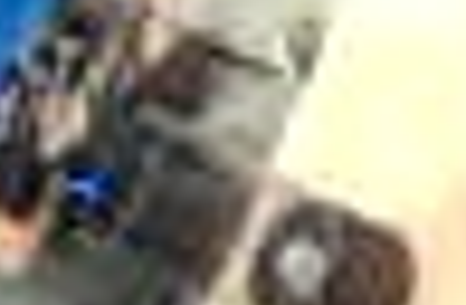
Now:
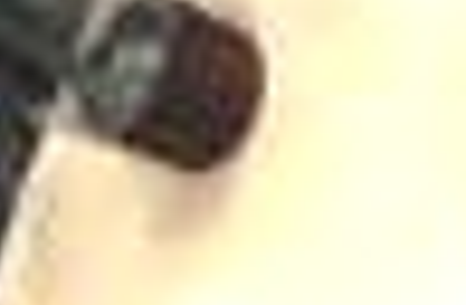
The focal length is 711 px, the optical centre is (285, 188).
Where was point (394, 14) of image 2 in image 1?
out of view
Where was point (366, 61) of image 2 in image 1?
out of view
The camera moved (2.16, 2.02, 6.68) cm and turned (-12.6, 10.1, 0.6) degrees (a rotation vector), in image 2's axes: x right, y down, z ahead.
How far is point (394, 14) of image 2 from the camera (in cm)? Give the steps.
In image 1: out of view, so can't triangulate
Depth by eye: about 44.9 cm
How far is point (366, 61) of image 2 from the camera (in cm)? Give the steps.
In image 1: out of view, so can't triangulate
Depth by eye: about 45.7 cm
